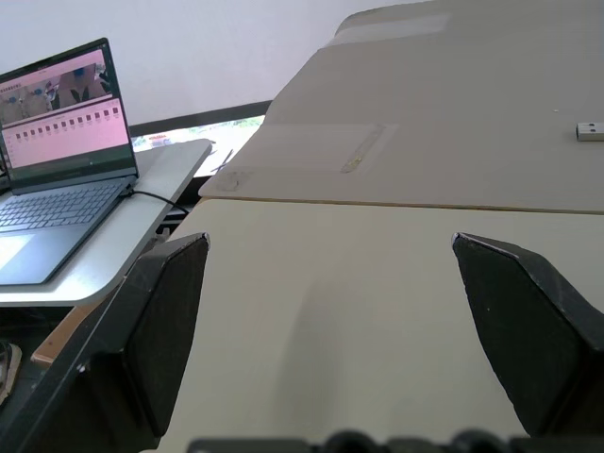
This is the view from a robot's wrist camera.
### Depth estimate for the point at (323, 239), please. Report lengths in cm. Tell me briefly.
Roughly 19.5 centimetres.

### Checking: how far is the laptop at (57, 180) from my camera right now? Report lengths in cm. Tell me briefly.
It's about 69.0 centimetres away.

### I want the one farther from the camera, the point at (485, 248) or the point at (30, 224). Tell me briefly.
Looks like the point at (30, 224).

### If you measured from the camera, how much farther would the point at (290, 297) be than the point at (521, 405)? Report lengths in cm. Tell me briefly.
It's 9.5 centimetres deeper.

### Kindly provide the distance between the laptop at (57, 180) and the point at (30, 224). Report lengths in cm. Tell me briefly.
It comes to 15.6 centimetres.

### Can you tell how far the point at (510, 369) is from the camera? Report lengths in cm. Tell me briefly.
The point at (510, 369) sits about 7.7 centimetres away.

### Along the viewing direction, how far away is the point at (43, 135)? Report lengths in cm. Tell me briefly.
The depth is 65.4 centimetres.

